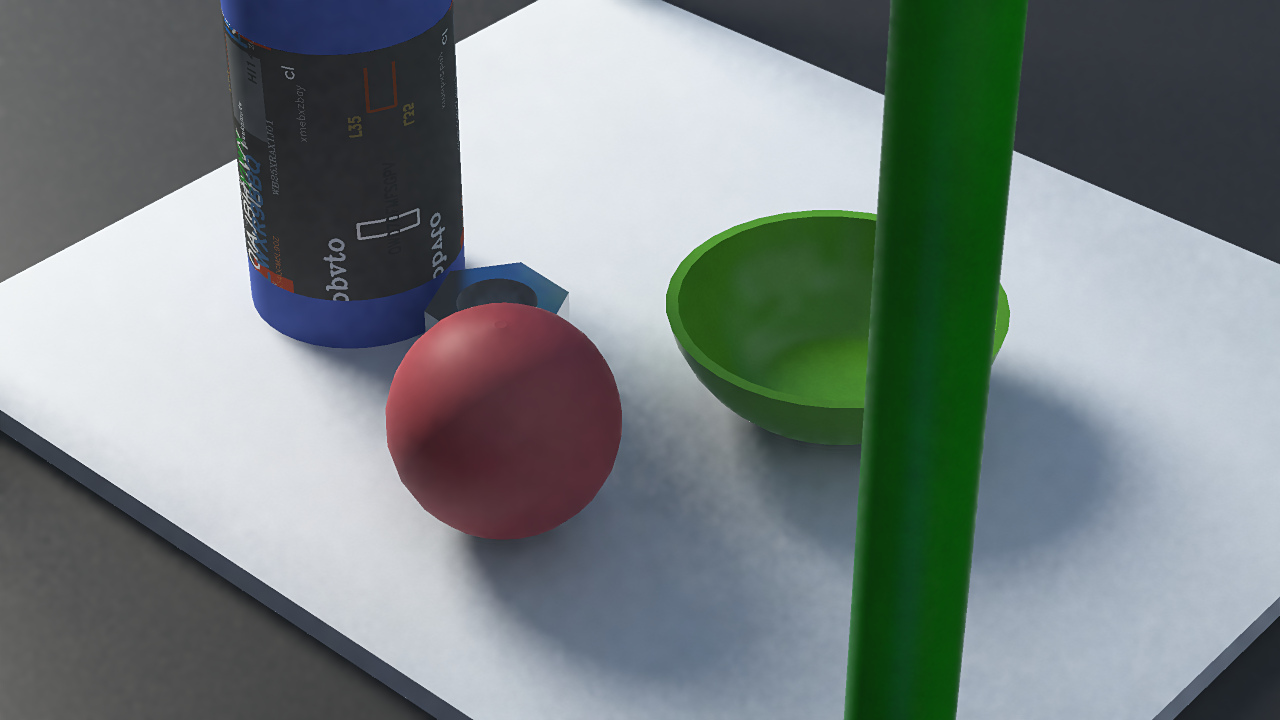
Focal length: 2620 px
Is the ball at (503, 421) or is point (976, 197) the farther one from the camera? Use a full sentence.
From the camera's viewpoint, the farther of the ball at (503, 421) and point (976, 197) is the ball at (503, 421).
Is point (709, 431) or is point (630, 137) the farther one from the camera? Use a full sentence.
From the camera's viewpoint, the farther of point (709, 431) and point (630, 137) is point (630, 137).
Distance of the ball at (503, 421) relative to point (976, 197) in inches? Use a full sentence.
The actual distance between point (976, 197) and the ball at (503, 421) is close to 8 in.
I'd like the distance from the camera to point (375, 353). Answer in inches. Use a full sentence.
Looking through the camera, point (375, 353) is about 26 in away.
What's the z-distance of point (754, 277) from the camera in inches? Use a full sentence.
The distance from the camera to point (754, 277) comes out to 26 in.
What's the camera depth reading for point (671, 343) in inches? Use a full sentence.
The photo places point (671, 343) at a depth of 27 in.
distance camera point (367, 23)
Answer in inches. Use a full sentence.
The z-distance from the camera to point (367, 23) is 24 in.
